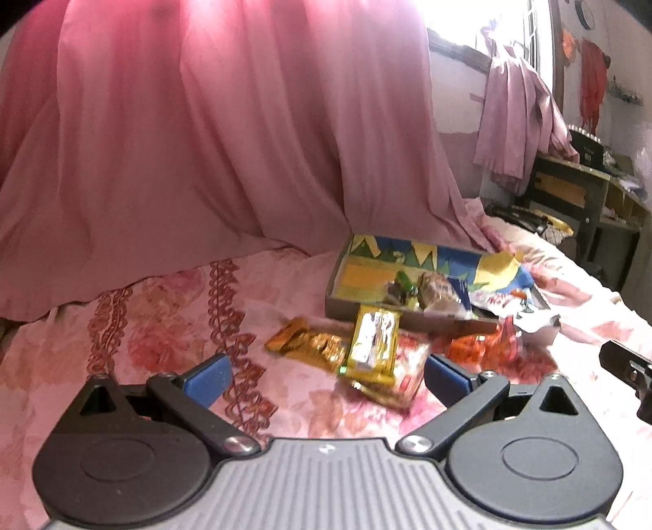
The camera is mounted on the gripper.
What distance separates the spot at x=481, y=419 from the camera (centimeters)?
about 7.2 centimeters
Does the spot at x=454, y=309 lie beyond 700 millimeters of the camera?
no
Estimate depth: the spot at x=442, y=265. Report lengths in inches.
about 22.7 inches
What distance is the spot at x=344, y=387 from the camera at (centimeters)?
about 31.2 centimeters
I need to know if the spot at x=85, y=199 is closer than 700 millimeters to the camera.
yes
